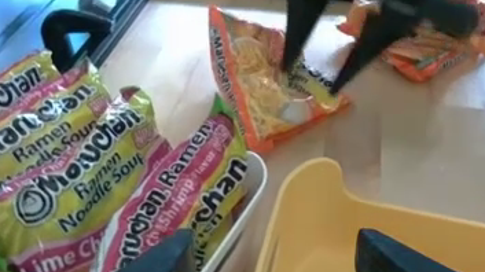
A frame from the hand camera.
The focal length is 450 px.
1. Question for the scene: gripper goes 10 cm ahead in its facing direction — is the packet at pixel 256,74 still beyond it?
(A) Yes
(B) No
(A)
